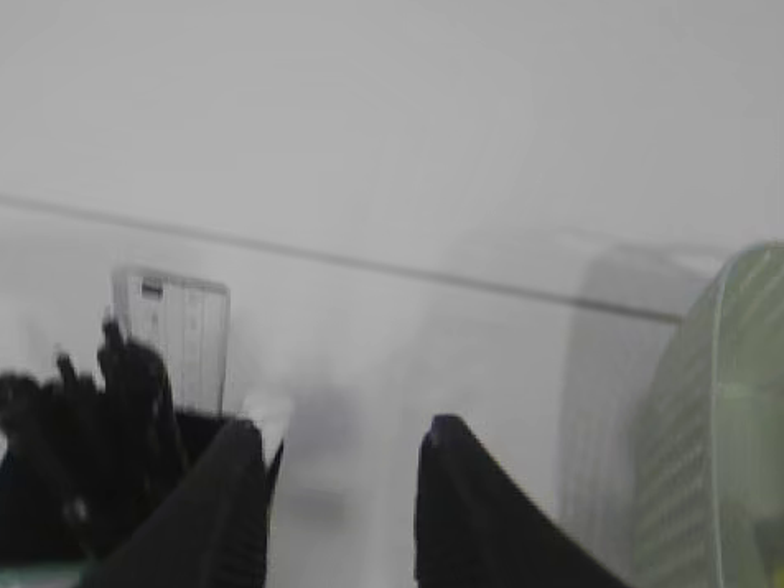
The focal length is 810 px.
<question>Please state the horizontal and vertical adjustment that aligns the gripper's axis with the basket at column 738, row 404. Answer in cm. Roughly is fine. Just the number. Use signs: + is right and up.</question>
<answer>19, -13</answer>
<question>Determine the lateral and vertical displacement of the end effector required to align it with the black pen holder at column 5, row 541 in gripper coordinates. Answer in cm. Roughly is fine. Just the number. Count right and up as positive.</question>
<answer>-9, -8</answer>
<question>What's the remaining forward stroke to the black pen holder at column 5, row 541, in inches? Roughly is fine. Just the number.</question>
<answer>3</answer>
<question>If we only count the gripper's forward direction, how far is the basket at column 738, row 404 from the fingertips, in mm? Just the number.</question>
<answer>207</answer>
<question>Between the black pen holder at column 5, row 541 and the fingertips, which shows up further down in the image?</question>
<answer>the black pen holder at column 5, row 541</answer>
